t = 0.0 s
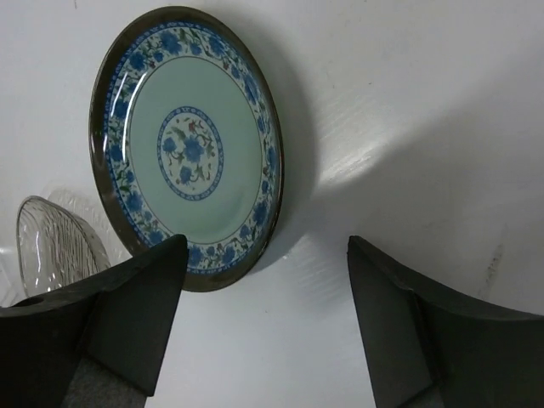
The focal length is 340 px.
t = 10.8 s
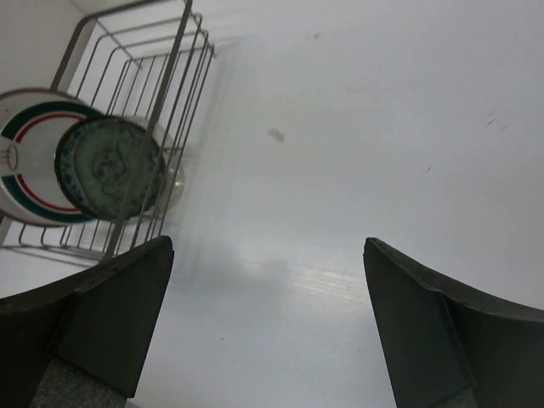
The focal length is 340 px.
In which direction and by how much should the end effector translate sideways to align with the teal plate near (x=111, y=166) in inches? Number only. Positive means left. 9.1
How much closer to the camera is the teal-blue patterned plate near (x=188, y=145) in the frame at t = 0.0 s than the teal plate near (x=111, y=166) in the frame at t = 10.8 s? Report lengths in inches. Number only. 10.8
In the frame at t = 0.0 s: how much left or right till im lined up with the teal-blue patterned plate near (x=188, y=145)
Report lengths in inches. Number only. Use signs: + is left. 1.8
